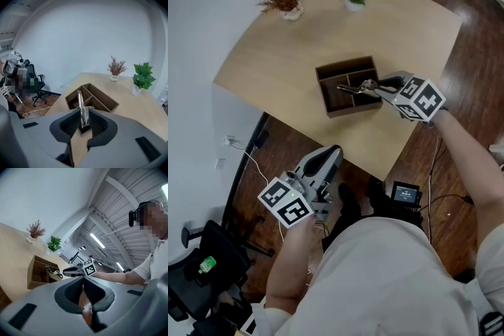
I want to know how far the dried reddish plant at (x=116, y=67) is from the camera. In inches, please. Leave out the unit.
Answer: 19.1
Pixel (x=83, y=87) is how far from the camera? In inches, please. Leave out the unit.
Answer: 10.2
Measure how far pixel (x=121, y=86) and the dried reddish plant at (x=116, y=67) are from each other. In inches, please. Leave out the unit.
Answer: 8.5
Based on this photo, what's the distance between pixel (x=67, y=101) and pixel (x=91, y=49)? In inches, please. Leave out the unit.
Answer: 31.3
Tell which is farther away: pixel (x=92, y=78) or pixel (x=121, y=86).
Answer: pixel (x=92, y=78)
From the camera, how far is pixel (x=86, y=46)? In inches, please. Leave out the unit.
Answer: 26.5
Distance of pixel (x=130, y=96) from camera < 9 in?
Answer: No.
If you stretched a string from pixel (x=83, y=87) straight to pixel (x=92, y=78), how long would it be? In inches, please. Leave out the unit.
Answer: 17.1
